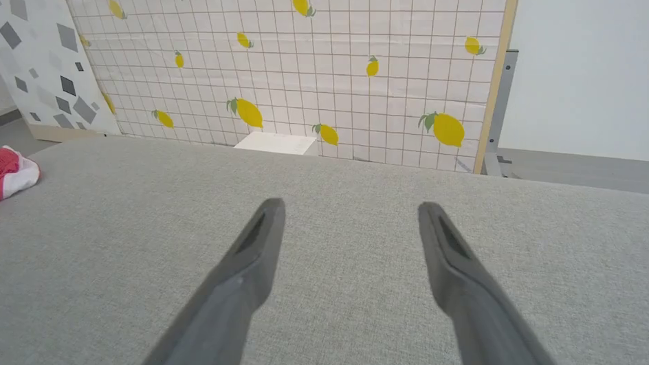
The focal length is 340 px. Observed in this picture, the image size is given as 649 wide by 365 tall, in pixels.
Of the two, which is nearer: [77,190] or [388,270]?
[388,270]

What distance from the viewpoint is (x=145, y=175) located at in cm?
43.8

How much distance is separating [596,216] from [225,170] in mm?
416

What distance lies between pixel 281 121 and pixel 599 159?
0.950 meters

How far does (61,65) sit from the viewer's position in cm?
119.1

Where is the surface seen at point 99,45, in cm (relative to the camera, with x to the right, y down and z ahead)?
(-71.4, -43.7, 108.6)

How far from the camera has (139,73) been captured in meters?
1.097

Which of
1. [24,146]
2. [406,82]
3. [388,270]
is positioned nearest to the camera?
[388,270]

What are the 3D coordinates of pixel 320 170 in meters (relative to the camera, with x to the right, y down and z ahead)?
(-0.004, -0.016, 0.431)

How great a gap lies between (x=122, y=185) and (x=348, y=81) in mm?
619

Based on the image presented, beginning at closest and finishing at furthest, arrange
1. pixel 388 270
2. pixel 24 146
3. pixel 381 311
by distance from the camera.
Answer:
pixel 381 311, pixel 388 270, pixel 24 146

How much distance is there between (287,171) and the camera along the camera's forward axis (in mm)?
430

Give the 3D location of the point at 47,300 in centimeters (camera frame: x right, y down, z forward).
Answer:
(-22.2, 9.4, 27.6)

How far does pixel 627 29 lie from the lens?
0.766m

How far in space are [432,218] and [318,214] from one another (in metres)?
0.249

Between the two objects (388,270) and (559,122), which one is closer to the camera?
(388,270)

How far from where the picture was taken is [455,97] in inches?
32.09

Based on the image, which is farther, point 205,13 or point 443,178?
point 205,13

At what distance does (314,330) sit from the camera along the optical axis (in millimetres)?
236

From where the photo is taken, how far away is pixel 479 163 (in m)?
0.878

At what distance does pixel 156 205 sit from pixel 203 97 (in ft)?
2.540

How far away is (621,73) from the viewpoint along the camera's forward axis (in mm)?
817

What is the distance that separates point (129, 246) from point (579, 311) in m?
0.373
